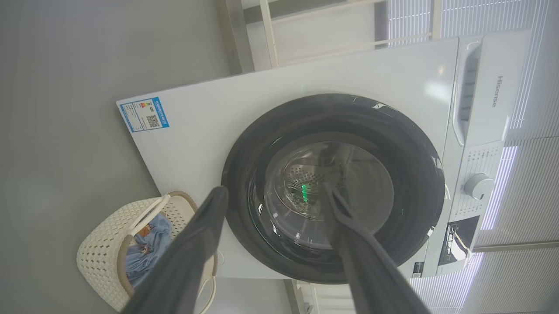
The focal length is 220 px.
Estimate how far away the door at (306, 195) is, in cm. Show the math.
True size ≈ 46.7 cm
Edge pixels: (228, 222), (435, 152)
Size in pixels = √((435 - 228)² + (222 - 152)²) = 219 px
Depth = focal length × true size / size in pixels = 220 × 46.7 / 219 = 46.9 cm
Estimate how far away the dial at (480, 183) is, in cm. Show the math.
True size ≈ 5.4 cm
Edge pixels: (473, 197), (485, 174)
Size in pixels = √((485 - 473)² + (197 - 174)²) = 26 px
Depth = focal length × true size / size in pixels = 220 × 5.4 / 26 = 45.7 cm
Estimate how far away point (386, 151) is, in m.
0.429
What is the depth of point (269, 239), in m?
0.551
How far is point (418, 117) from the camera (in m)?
0.404
